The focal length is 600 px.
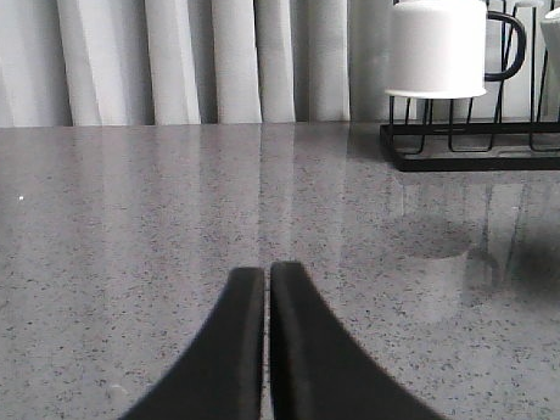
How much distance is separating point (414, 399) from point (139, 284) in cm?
33.8

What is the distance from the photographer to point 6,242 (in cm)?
45.9

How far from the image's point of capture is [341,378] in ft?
0.254

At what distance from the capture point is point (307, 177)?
1.907 feet

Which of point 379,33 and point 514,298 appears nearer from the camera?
point 514,298

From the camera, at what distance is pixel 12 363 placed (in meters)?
0.324

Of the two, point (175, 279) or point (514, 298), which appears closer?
point (514, 298)

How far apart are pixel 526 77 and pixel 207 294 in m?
0.501

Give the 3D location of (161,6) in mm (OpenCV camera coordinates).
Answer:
(-148, -253, 726)

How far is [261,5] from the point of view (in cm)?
73.5

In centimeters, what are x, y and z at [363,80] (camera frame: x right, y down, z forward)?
(11.1, -17.2, 78.3)

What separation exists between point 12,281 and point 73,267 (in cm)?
3.9

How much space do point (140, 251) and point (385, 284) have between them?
17.6cm

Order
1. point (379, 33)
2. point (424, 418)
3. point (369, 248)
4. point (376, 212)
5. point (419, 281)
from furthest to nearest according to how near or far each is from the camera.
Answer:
point (379, 33)
point (376, 212)
point (369, 248)
point (419, 281)
point (424, 418)

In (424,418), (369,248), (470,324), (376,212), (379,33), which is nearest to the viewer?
(424,418)

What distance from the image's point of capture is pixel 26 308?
1.219 ft

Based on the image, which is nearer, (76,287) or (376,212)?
(76,287)

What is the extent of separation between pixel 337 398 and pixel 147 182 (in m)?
0.520

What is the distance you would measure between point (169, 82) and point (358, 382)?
28.49 inches

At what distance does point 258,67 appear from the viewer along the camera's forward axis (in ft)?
2.520

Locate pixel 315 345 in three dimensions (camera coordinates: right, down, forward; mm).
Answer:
(5, 19, 85)

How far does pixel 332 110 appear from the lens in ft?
2.585

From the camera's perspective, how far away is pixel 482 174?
0.578m
